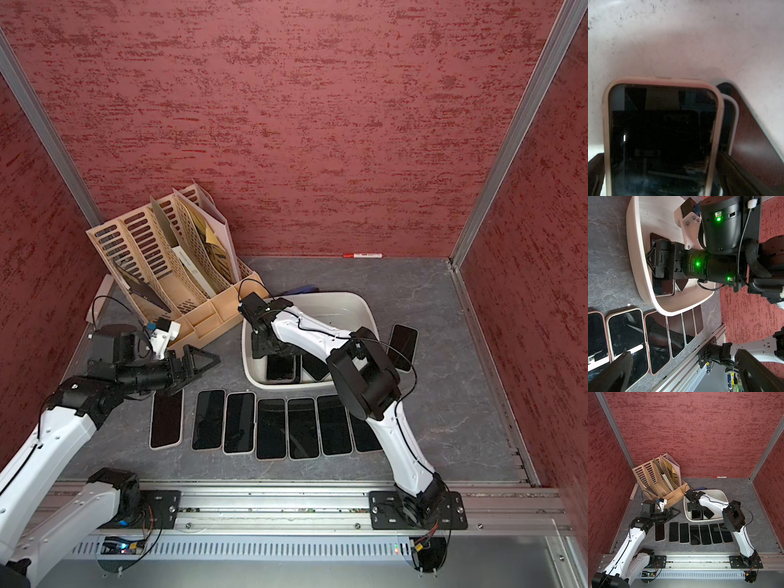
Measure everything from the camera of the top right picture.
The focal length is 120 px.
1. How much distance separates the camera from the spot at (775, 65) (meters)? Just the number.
0.128
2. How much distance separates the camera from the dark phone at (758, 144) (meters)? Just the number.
0.136
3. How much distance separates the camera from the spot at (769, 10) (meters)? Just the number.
0.116
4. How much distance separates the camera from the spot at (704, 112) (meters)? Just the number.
0.085
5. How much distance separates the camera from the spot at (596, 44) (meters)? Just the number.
0.081
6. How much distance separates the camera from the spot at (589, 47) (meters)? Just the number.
0.080
